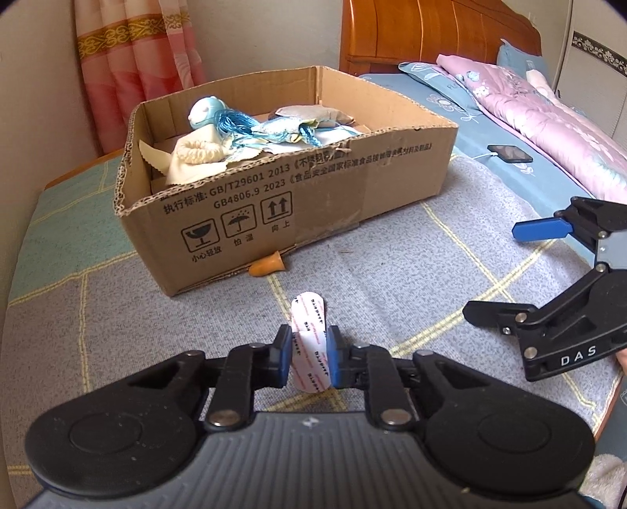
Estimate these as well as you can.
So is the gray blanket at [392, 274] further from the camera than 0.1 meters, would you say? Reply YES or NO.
YES.

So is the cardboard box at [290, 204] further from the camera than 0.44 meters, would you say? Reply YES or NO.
NO.

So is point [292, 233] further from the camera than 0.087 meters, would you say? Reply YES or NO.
YES.

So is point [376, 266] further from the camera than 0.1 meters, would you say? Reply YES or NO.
YES.

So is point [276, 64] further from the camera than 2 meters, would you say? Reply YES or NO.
NO.

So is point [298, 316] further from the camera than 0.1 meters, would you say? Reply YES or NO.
YES.

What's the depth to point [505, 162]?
0.570 meters from the camera.

